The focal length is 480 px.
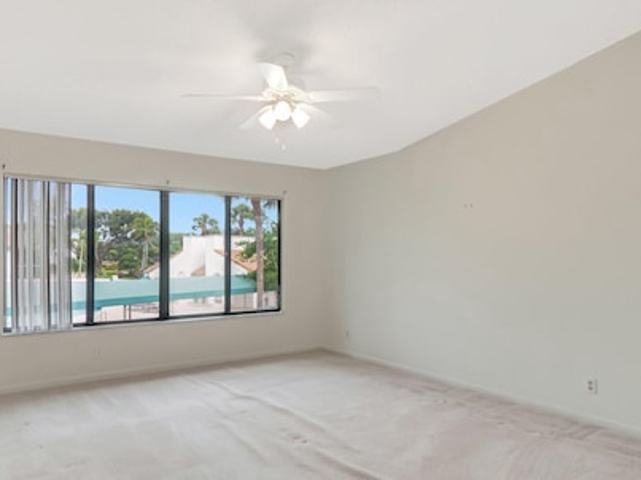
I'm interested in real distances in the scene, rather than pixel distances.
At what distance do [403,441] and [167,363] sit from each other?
2.94m

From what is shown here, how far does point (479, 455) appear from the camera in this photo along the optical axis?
3085 mm

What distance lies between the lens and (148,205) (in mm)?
5199

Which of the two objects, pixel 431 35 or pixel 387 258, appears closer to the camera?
pixel 431 35

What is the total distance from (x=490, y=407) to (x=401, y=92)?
2.79 m

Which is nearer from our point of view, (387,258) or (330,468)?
(330,468)

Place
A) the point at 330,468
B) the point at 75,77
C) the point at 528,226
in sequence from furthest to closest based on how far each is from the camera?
1. the point at 528,226
2. the point at 75,77
3. the point at 330,468

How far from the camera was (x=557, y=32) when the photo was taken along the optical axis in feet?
11.1

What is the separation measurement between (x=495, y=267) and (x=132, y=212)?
374 cm

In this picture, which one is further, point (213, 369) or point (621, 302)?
point (213, 369)

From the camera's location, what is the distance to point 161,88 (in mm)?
3760

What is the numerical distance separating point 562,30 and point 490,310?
2.35 metres

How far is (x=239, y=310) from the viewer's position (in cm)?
587

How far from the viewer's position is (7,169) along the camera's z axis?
4296 millimetres

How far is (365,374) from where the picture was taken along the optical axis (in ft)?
16.6

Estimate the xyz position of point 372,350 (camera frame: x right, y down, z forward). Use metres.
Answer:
(0.63, 1.35, 5.72)

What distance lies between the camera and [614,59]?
367 centimetres

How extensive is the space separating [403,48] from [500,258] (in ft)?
6.87

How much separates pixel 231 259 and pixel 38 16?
3490 millimetres

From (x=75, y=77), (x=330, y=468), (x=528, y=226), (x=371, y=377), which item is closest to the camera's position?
(x=330, y=468)

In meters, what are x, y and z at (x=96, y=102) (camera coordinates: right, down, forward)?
(-1.84, -1.12, 3.90)

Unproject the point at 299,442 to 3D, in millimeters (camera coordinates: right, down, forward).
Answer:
(-145, 1412, 3233)

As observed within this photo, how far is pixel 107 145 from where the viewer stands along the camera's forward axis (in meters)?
4.83
